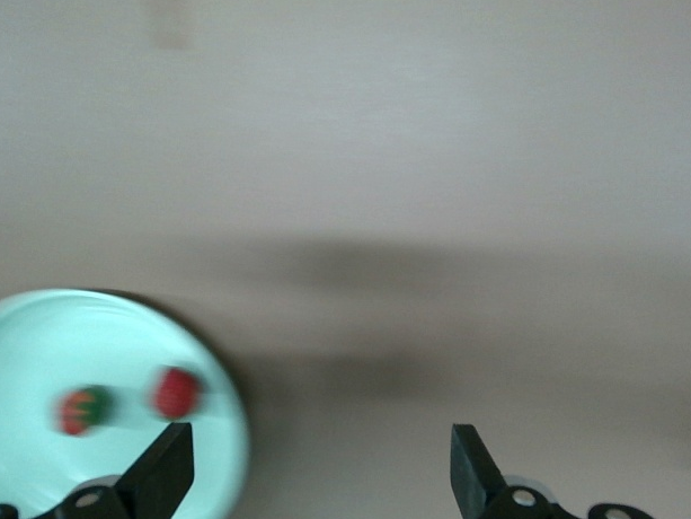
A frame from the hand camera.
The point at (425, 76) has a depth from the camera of 259 millimetres.
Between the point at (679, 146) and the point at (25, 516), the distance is 491 millimetres.
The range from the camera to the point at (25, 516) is 302 millimetres.
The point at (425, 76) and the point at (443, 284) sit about 128 millimetres from each other.
